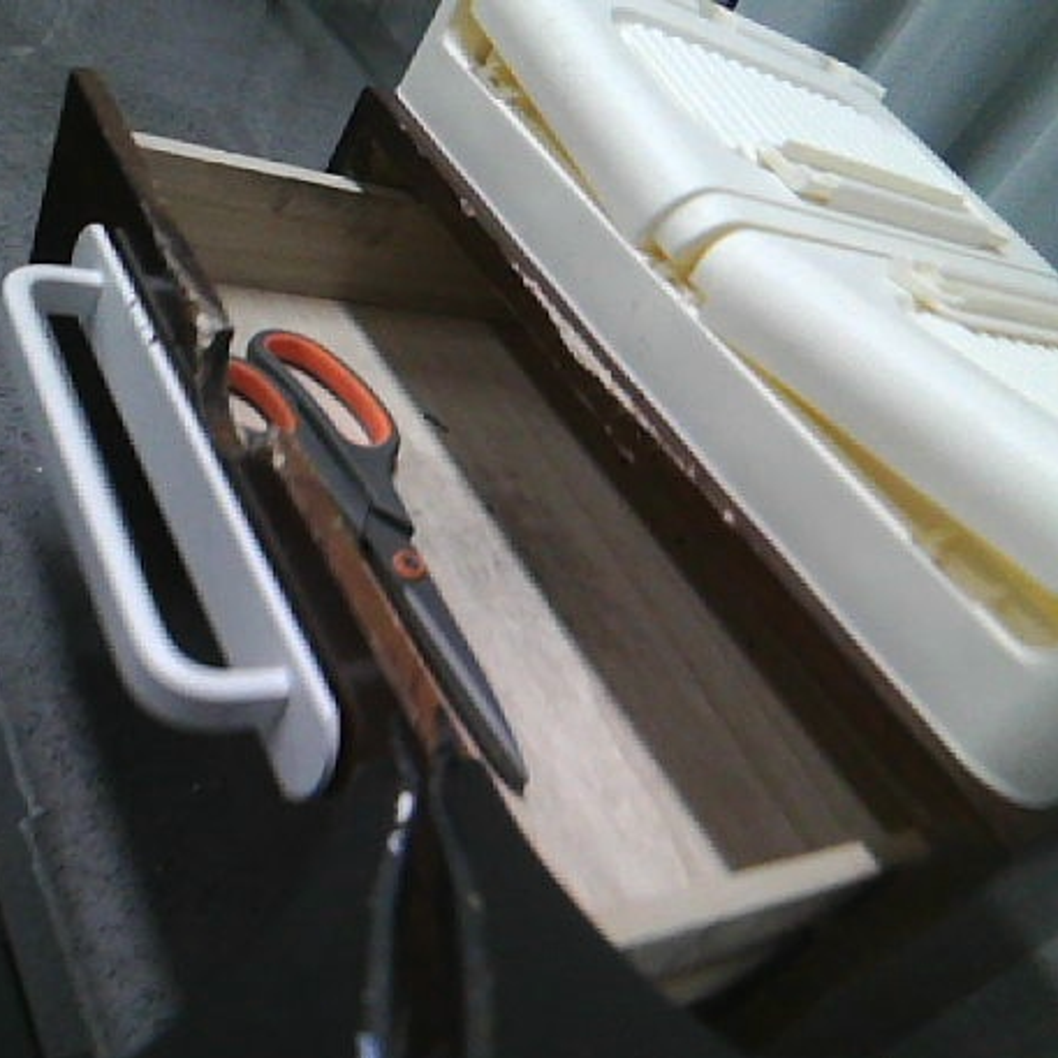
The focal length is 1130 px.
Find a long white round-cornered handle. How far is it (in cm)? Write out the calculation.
Position in the image: (274, 693)
Edge pixels: (82, 566), (232, 494)
Apparent span = sqrt((232 - 82)**2 + (566 - 494)**2) = 166 px
True span ~ 3.8 cm
Distance from the camera = focal length * true span / apparent span = 1130 * 3.8 / 166 = 25.9 cm
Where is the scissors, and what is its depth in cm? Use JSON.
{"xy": [355, 473], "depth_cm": 35.4}
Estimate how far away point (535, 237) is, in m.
0.371
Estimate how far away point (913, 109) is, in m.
0.850
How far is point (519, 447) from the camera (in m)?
0.452
